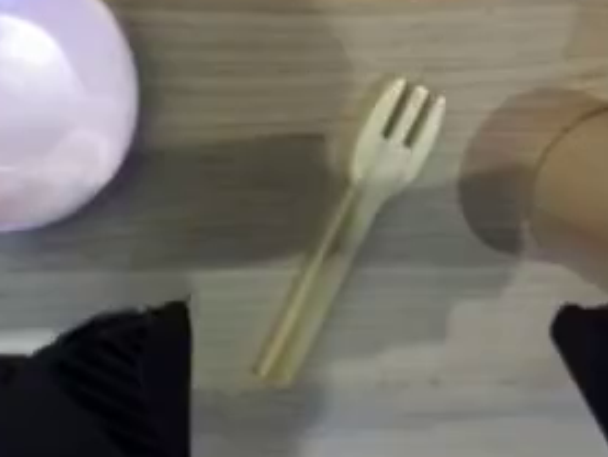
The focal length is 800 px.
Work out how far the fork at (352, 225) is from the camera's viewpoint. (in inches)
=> Around 10.9in.
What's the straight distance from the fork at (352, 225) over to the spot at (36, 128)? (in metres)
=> Around 0.110m.
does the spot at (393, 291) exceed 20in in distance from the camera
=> No.
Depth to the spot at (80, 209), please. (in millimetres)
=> Around 247mm.
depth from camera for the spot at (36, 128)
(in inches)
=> Around 9.1in.
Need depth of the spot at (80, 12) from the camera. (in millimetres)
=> Around 221mm.
